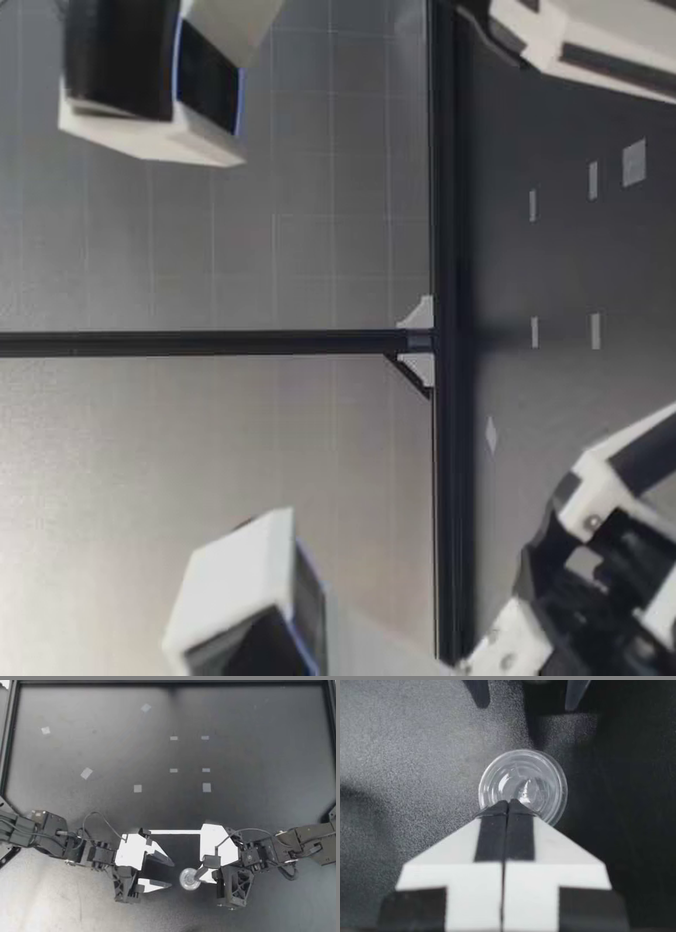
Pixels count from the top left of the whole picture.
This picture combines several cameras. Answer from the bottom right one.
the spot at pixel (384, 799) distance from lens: 0.239 m
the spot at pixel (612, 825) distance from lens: 0.197 m
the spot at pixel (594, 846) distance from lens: 0.198 m
